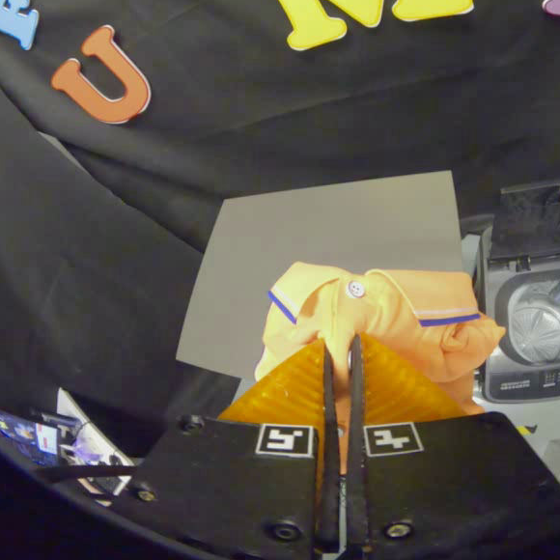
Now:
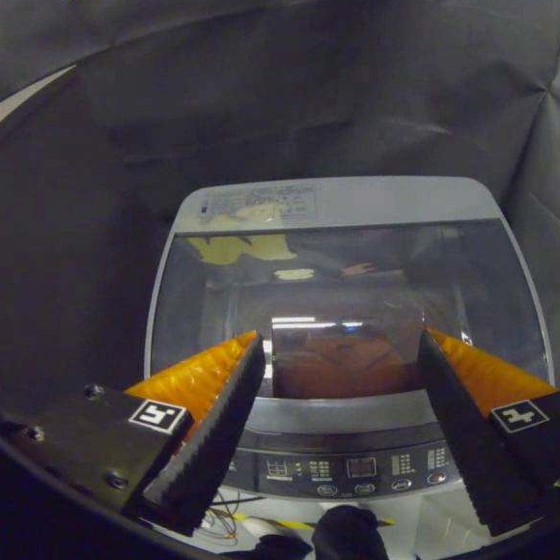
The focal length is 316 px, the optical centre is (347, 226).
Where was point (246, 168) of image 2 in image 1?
hidden
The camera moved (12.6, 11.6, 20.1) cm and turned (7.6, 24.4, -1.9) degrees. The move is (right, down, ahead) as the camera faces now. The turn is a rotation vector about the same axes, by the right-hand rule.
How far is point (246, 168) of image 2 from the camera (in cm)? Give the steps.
In image 1: hidden, so can't triangulate
Depth by eye ≈ 69.1 cm
